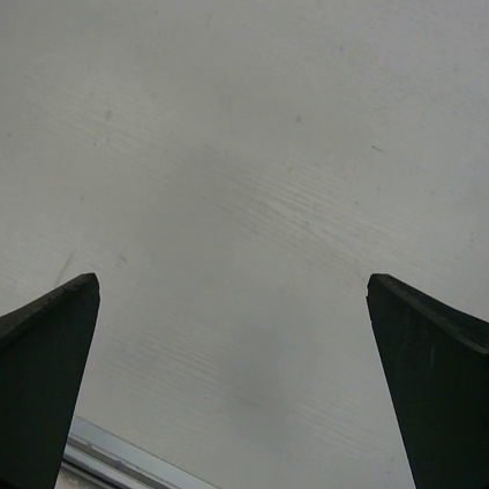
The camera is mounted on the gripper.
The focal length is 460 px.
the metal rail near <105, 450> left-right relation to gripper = left
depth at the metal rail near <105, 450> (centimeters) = 31.9
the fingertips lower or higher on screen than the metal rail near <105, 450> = higher
